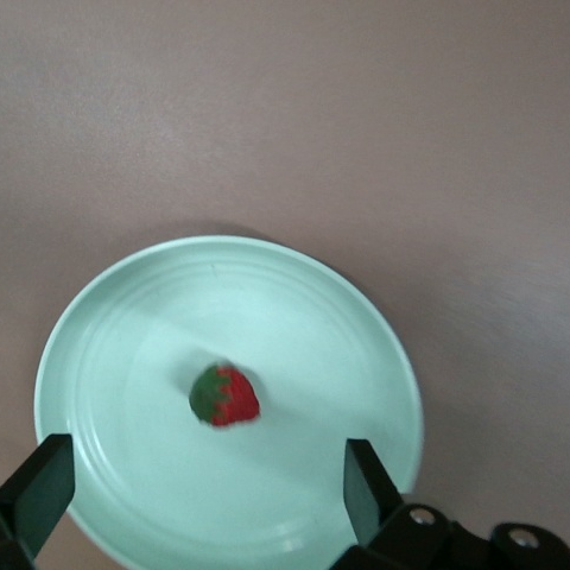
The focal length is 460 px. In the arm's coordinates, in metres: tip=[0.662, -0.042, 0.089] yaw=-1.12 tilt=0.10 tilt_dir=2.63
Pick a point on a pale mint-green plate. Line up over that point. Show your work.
Pale mint-green plate: pixel (178, 493)
Going straight down, the gripper lands at: (228, 396)
Error right in the image ≈ -0.034 m
Error up in the image ≈ -0.067 m
Image right, in the arm's axes = (cos(yaw), sin(yaw)) = (cos(-1.12), sin(-1.12)) = (0.436, -0.900)
Image up, in the arm's axes = (-sin(yaw), cos(yaw)) = (0.900, 0.436)
Move = error right * image right + error up * image up = -0.034 * (0.436, -0.900) + (-0.067) * (0.900, 0.436) = (-0.075, 0.001) m
New position = tip + move = (0.662, -0.042) + (-0.075, 0.001) = (0.587, -0.041) m
Distance to move = sqrt((-0.075)^2 + 0.001^2) = 0.075 m
Lined up to begin with (within 0.02 m)? 0.075 >= 0.02, so no
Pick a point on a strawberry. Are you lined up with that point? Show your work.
Strawberry: pixel (223, 398)
Going straight down, the gripper lands at: (228, 396)
Error right in the image ≈ -0.002 m
Error up in the image ≈ 0.000 m
Image right, in the arm's axes = (cos(yaw), sin(yaw)) = (cos(-1.12), sin(-1.12)) = (0.436, -0.900)
Image up, in the arm's axes = (-sin(yaw), cos(yaw)) = (0.900, 0.436)
Move = error right * image right + error up * image up = -0.002 * (0.436, -0.900) + 0.000 * (0.900, 0.436) = (-0.001, 0.002) m
New position = tip + move = (0.662, -0.042) + (-0.001, 0.002) = (0.661, -0.040) m
Distance to move = sqrt((-0.001)^2 + 0.002^2) = 0.002 m
Lined up (within 0.02 m)? 0.002 < 0.02, so yes
